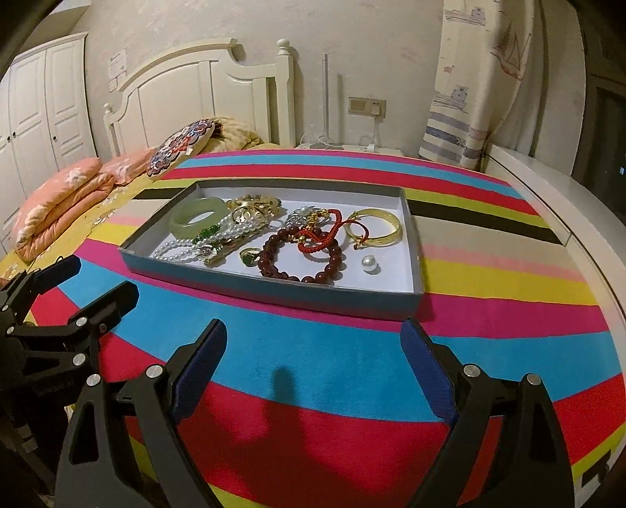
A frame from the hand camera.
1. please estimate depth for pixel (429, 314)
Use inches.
6.7 inches
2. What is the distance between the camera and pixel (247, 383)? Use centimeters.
13.5 centimeters
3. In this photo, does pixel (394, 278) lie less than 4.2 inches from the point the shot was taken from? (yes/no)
no
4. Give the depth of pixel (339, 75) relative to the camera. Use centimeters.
87.6 centimeters
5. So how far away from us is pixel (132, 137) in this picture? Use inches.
47.9 inches
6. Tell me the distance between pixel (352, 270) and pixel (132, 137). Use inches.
75.8 inches
